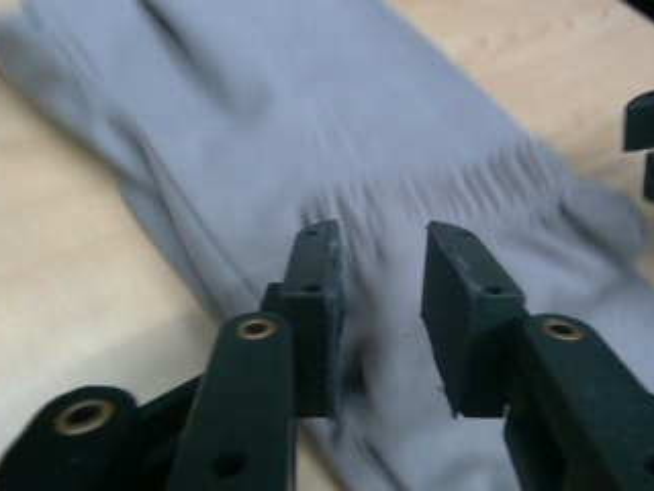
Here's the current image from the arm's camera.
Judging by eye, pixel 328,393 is 3.1 inches from the camera.
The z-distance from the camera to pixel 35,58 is 7.2 inches.
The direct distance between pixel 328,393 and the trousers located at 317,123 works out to 6.2 inches.
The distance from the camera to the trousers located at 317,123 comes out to 8.4 inches.
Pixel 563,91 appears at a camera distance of 11.6 inches.
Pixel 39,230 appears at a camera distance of 6.5 inches.
